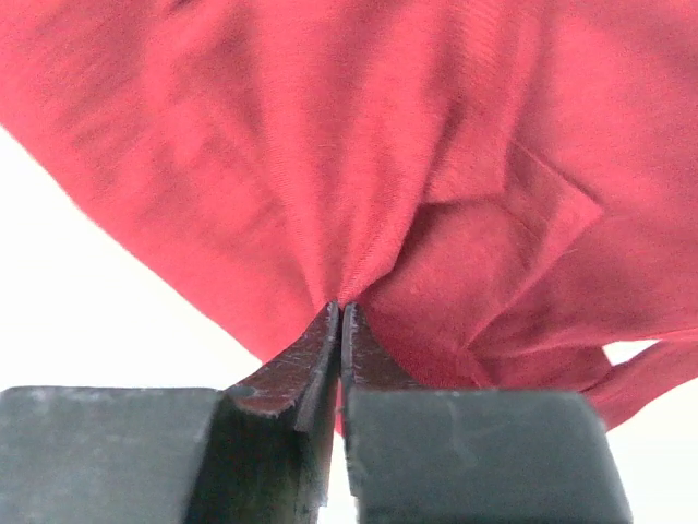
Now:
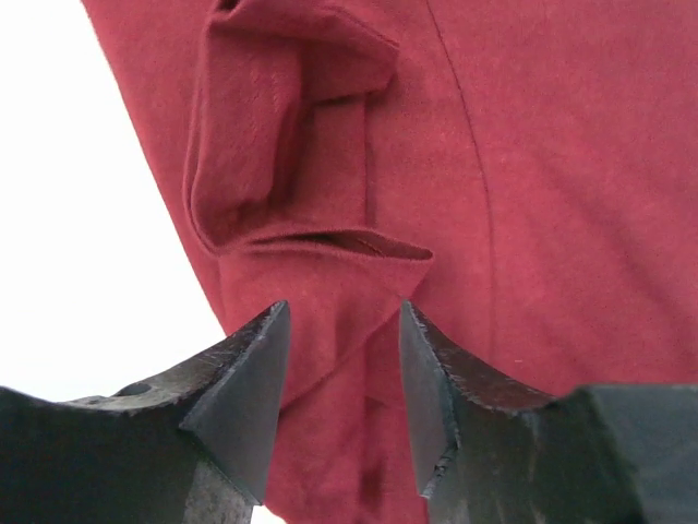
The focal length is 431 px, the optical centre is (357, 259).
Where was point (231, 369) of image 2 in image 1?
on the gripper
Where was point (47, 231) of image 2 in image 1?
[30, 297]
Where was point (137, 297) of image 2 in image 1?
[136, 329]
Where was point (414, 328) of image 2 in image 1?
on the gripper
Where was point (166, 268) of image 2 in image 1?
[144, 290]
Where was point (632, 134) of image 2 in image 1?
out of view
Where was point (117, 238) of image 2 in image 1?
[88, 279]
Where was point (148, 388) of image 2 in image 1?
on the gripper
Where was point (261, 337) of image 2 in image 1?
on the gripper
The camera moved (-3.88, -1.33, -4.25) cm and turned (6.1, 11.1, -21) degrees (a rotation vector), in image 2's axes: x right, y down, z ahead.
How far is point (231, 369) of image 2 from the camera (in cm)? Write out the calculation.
Same point in image 1: it moves with the camera, so can't triangulate
Depth by eye: about 8.8 cm
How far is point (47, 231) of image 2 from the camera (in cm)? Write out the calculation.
Same point in image 1: (30, 297)
Lens distortion: small
Corrected for the turn = (30, 297) rotated by (-6.1, -11.1, 21) degrees = (-124, 193)
Shift in x = -124 - 47 = -171 px
Pixels from centre = -124 - 357 = -481 px
Depth = (focal length * move right - pixels from centre * move ahead) / shift = (431 * (-3.88) - (-481) * (-4.25)) / (-171) = (-1672.28 - 2044.25) / (-171) = -3716.53 / (-171) = 21.7 cm
